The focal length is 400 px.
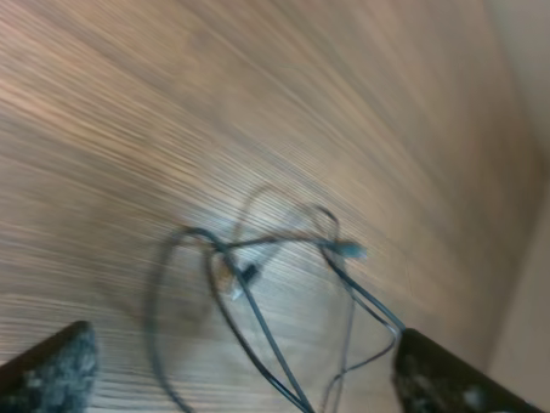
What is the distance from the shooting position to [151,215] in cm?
24.3

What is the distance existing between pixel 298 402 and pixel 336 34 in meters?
0.348

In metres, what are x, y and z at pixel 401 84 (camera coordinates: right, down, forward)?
(0.130, -0.126, 0.415)

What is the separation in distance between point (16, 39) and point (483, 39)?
1.814 ft

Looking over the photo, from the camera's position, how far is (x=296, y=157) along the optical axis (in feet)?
1.068

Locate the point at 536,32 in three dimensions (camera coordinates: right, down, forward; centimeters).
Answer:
(34.8, -23.3, 54.3)

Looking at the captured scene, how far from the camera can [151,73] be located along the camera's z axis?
0.225m

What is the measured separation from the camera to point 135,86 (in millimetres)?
220

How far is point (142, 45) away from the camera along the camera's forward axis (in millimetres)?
219

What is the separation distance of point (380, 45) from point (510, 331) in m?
0.768

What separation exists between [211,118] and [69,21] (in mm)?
99

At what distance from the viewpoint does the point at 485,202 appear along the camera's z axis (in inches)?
25.79

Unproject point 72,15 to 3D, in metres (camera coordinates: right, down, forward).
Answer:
(-0.102, -0.096, 0.191)

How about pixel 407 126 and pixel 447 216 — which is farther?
pixel 447 216

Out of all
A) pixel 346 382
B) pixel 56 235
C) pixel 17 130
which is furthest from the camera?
pixel 346 382

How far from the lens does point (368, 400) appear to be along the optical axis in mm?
506

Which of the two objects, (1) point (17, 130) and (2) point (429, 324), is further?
(2) point (429, 324)

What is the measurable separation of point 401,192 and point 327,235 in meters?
0.131

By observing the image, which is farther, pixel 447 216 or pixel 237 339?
pixel 447 216

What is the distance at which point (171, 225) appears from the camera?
255mm

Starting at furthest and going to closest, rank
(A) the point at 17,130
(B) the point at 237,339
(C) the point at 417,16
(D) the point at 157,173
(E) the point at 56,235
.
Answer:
1. (C) the point at 417,16
2. (B) the point at 237,339
3. (D) the point at 157,173
4. (E) the point at 56,235
5. (A) the point at 17,130

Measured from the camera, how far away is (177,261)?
0.866 ft

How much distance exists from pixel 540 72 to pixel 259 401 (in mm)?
618
